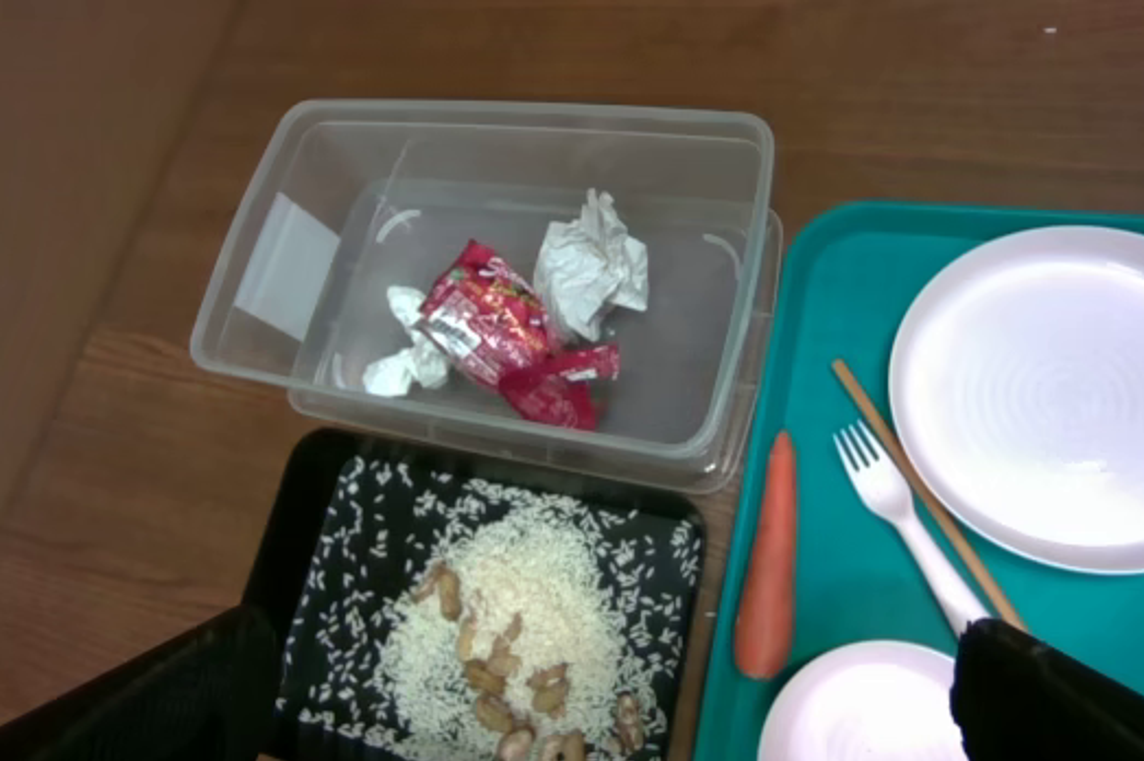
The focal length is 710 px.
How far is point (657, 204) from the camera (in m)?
0.46
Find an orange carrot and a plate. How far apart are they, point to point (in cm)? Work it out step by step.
Orange carrot: pixel (764, 622), depth ≈ 36.0 cm
Plate: pixel (1101, 405), depth ≈ 37.1 cm
Difference in the image plane ≈ 21.1 cm
Depth difference = 37.1 - 36.0 = 1.1 cm
Distance = sqrt(difference in the image plane^2 + depth difference^2) = sqrt(21.1^2 + 1.1^2) = 21.1 cm
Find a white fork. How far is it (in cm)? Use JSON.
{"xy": [876, 479], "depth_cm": 38.5}
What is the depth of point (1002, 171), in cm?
42.9
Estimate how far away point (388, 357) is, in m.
0.48
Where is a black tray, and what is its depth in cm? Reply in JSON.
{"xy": [327, 753], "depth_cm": 41.9}
